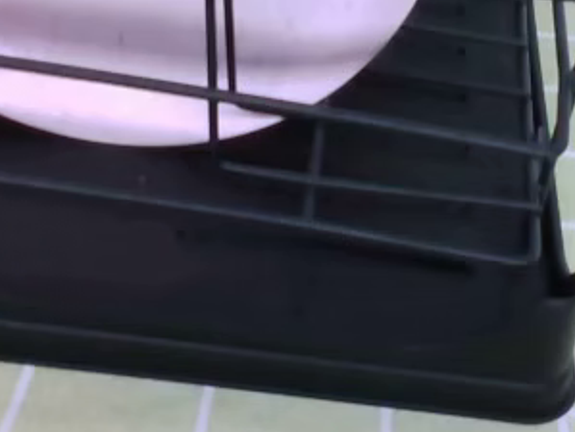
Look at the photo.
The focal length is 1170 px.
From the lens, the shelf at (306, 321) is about 0.367 m away.
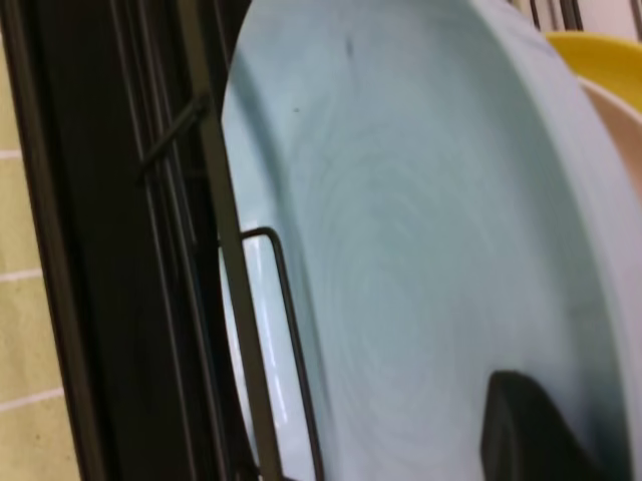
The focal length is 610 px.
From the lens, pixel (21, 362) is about 0.300 m away.
